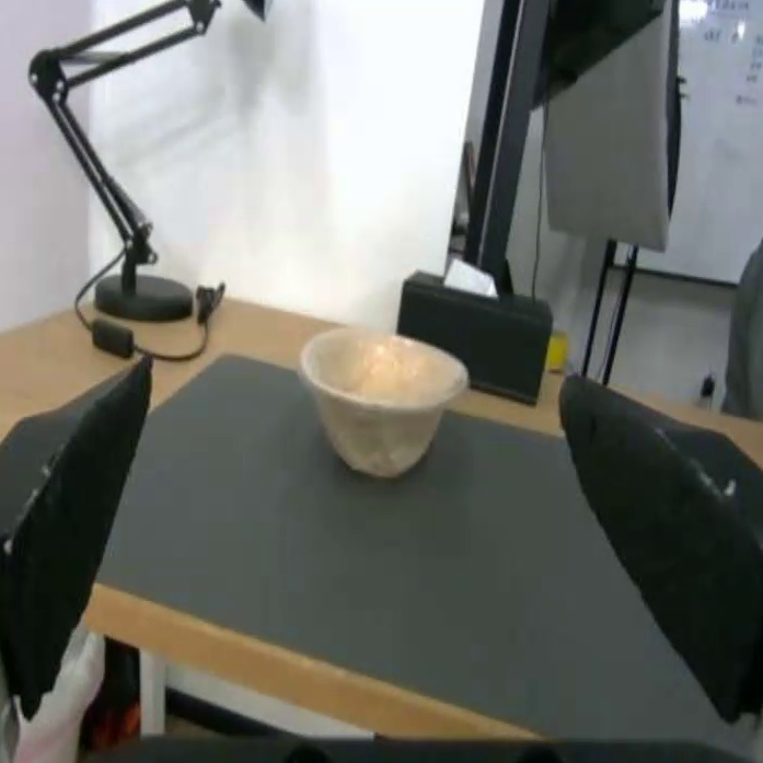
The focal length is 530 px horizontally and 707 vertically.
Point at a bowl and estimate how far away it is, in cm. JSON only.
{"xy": [373, 372], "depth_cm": 56.6}
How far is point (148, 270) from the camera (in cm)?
100.2
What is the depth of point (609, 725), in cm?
28.9
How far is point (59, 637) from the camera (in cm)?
9.0
